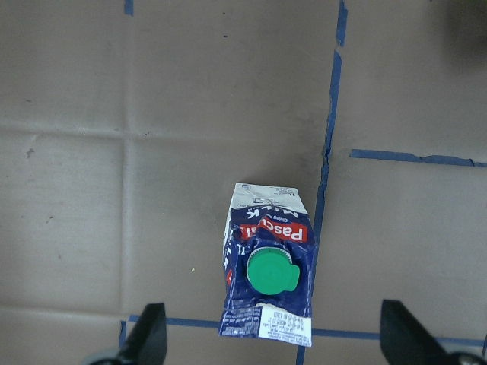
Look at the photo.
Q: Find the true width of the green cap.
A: Looks like 3.6 centimetres.
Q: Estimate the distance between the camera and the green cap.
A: About 24.2 centimetres from the camera.
